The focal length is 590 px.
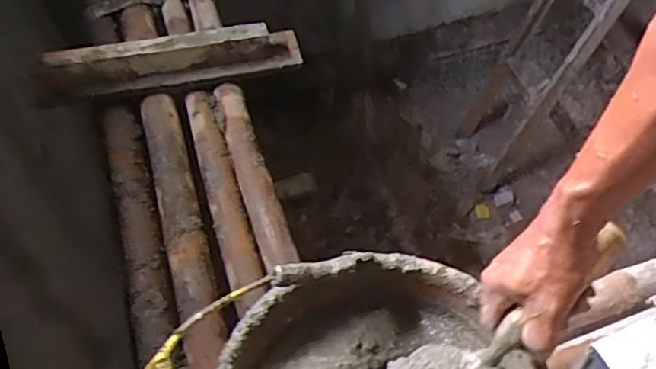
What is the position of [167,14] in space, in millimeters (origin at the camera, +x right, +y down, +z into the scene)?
(-319, -336, 1181)

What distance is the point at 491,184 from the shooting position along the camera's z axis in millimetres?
2769

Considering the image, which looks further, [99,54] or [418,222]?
[418,222]

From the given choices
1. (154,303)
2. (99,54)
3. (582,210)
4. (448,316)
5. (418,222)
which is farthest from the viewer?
(418,222)

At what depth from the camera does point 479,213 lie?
273.4 cm

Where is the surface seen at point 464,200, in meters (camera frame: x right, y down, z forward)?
(0.627, 0.075, 2.731)

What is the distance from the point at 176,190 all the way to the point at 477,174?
6.876 feet

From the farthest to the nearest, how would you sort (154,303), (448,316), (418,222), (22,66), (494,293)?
1. (418,222)
2. (22,66)
3. (154,303)
4. (448,316)
5. (494,293)

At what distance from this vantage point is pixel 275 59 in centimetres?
104.6

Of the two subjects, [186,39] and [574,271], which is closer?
[574,271]

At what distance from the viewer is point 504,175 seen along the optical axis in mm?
2782

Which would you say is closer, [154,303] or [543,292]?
[543,292]

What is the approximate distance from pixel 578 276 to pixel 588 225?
3.8 centimetres

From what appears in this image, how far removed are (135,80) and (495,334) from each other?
0.766 metres

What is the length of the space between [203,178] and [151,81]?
0.663 feet

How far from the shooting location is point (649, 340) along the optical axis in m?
0.663

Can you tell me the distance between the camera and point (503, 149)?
2.829m

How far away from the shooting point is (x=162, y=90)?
3.365 ft

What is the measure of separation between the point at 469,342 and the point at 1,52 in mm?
1619

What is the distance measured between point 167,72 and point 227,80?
0.336 feet

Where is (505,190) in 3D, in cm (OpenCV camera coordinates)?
(83.4, 3.0, 279.3)

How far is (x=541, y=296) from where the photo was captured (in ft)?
1.447

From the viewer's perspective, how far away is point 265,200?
2.941ft
